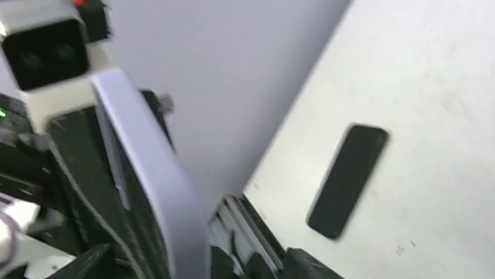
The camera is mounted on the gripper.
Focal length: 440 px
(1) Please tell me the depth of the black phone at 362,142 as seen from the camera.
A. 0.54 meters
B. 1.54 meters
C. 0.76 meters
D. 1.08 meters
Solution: A
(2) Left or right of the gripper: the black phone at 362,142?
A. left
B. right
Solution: B
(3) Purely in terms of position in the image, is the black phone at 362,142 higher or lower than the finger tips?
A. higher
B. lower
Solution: A
